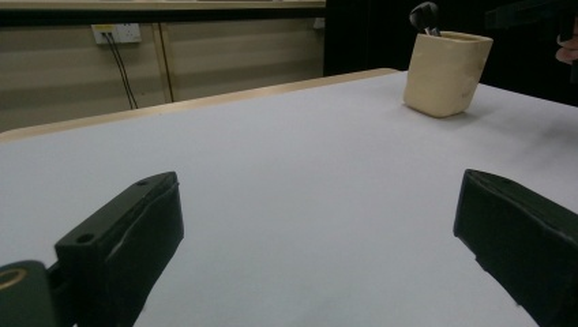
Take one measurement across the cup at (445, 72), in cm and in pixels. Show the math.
Real size ≈ 9.7 cm
Edges: (411, 64), (478, 81)
Size in pixels = √((478 − 411)² + (81 − 64)²) = 69 px
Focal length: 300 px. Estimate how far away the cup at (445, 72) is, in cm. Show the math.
Distance = focal length × real size ÷ size in pixels = 300 × 9.7 ÷ 69 = 42.2 cm
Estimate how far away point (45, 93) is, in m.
1.17
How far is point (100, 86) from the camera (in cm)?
126.7
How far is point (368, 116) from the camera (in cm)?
43.4
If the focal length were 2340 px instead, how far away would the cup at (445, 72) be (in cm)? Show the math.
Distance = focal length × real size ÷ size in pixels = 2340 × 9.7 ÷ 69 = 329.0 cm
